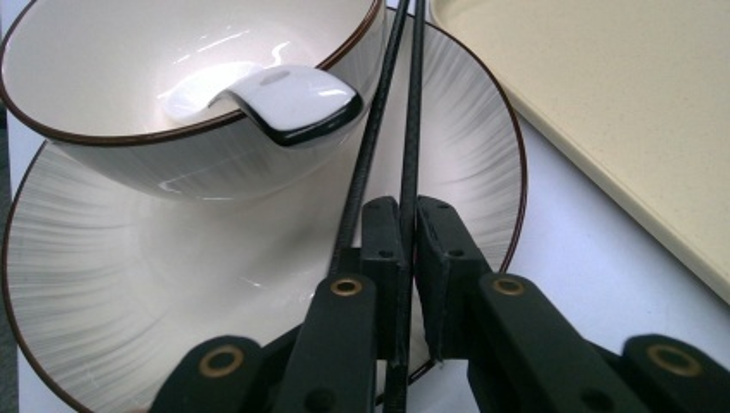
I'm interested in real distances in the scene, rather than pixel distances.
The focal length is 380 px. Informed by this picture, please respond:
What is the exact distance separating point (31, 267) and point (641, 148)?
0.233 m

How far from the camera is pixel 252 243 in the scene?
0.146m

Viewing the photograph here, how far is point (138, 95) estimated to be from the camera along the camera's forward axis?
14.2 cm

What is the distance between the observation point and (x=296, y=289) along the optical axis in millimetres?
135

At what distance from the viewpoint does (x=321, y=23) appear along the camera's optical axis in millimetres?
155

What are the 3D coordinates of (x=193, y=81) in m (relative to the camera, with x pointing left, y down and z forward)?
(0.072, -0.053, 0.157)

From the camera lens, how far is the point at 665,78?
0.170m

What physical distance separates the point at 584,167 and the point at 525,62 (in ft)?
0.222

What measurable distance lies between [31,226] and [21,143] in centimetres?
9.4

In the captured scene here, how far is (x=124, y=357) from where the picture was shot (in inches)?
4.74

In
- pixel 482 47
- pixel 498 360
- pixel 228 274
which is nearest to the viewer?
pixel 498 360

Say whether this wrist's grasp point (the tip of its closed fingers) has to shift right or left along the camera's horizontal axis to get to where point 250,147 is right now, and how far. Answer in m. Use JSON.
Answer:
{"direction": "left", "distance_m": 0.039}

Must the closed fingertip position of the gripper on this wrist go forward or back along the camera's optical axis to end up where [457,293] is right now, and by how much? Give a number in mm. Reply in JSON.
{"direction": "back", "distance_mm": 38}

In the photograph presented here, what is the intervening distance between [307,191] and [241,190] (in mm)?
45

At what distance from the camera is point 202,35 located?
0.514 ft

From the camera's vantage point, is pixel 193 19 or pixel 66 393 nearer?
pixel 66 393

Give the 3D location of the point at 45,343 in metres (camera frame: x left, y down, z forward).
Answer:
(0.096, 0.041, 0.112)

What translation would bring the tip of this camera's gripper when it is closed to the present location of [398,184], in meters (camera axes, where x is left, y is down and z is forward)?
(-0.004, -0.016, 0.038)

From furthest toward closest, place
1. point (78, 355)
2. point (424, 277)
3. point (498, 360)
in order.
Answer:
point (78, 355) → point (424, 277) → point (498, 360)

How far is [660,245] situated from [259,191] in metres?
0.142

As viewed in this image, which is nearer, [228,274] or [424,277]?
[424,277]

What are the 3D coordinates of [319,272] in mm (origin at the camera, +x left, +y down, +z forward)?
(17, 24, 137)

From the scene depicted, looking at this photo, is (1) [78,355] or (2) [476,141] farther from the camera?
(2) [476,141]

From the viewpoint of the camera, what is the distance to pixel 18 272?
0.123 metres

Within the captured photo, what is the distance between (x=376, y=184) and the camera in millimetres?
153

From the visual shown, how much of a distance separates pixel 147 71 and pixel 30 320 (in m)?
0.095

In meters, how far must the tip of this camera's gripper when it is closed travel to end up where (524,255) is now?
0.055
